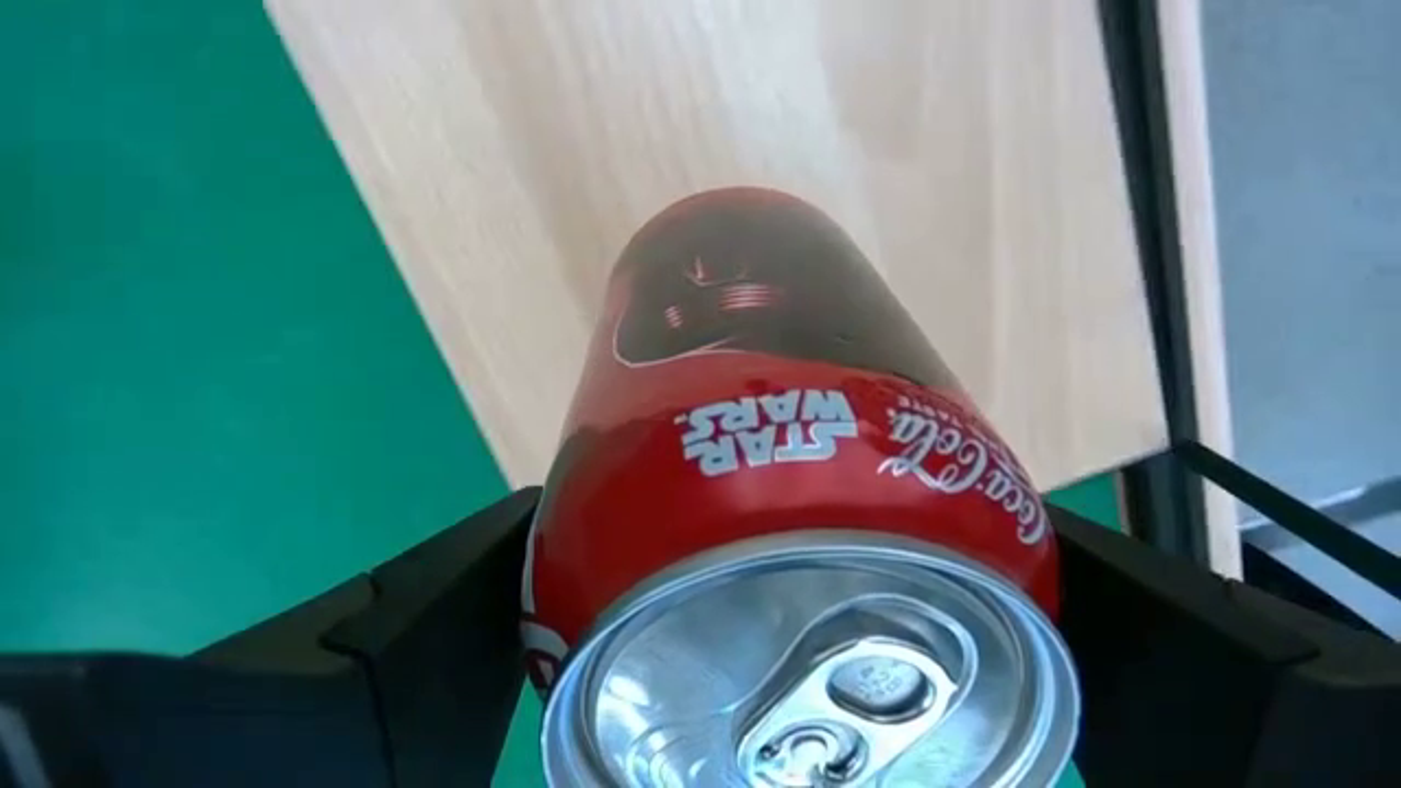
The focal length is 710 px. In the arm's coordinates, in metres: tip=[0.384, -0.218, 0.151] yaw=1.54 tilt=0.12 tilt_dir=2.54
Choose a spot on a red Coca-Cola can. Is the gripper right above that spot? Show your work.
Red Coca-Cola can: pixel (800, 506)
Going straight down, the gripper lands at: (776, 517)
Offset right in the image ≈ -0.006 m (measured in the arm's xy plane; from this camera angle, the point appears right of the landing spot)
Offset up in the image ≈ 0.020 m
Image right, in the arm's axes = (cos(yaw), sin(yaw)) = (cos(1.54), sin(1.54)) = (0.031, 1.000)
Image up, in the arm's axes = (-sin(yaw), cos(yaw)) = (-1.000, 0.031)
Move = offset right × image right + offset up × image up = -0.006 × (0.031, 1.000) + 0.020 × (-1.000, 0.031) = (-0.020, -0.005) m
Target = tip + move = (0.384, -0.218) + (-0.020, -0.005) = (0.364, -0.223) m
Length of the move = √((-0.020)² + (-0.005)²) = 0.021 m
Lined up (within 0.02 m)? 0.021 ≥ 0.02, so no
